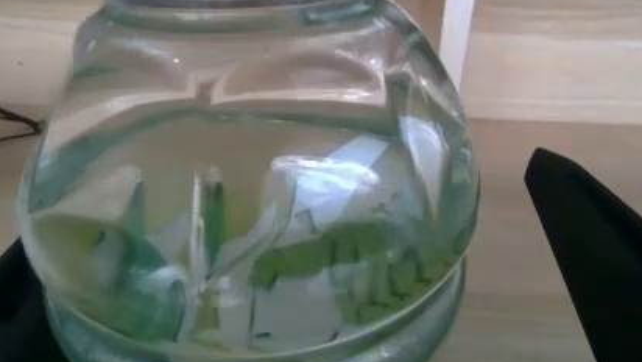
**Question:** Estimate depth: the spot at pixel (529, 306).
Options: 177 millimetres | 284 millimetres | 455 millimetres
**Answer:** 284 millimetres

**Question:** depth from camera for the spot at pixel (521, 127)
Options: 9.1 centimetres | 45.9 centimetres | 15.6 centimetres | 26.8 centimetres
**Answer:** 45.9 centimetres

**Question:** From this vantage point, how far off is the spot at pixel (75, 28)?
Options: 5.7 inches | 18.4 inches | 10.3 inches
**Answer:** 18.4 inches

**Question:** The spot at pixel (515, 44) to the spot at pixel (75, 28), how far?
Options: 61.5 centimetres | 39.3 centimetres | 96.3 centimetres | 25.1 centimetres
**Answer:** 39.3 centimetres

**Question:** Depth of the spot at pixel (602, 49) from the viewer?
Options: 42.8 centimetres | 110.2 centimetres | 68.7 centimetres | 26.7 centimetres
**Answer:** 42.8 centimetres

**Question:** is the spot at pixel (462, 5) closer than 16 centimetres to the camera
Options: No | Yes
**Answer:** No

